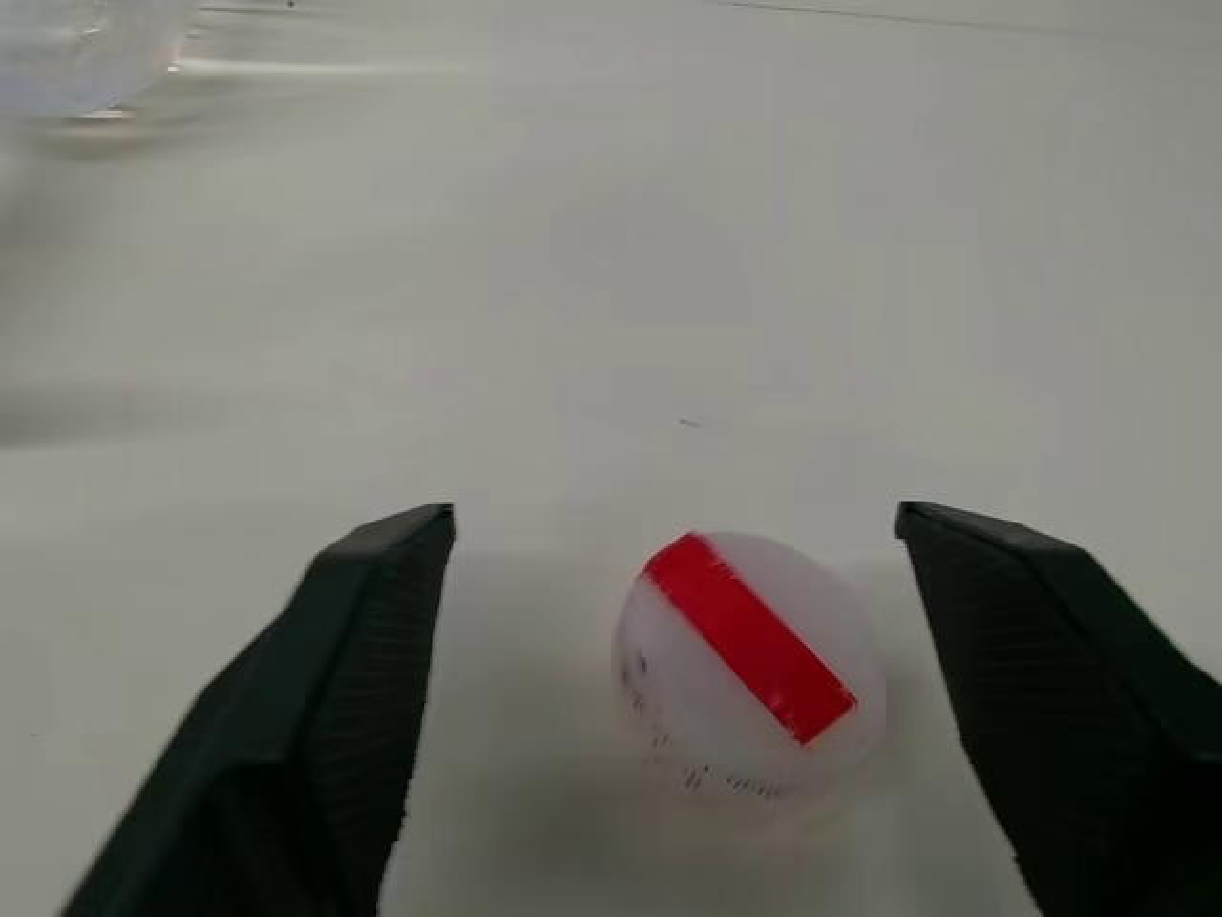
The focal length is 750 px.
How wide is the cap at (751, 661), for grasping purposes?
3.3 centimetres
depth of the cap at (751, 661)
9.1 centimetres
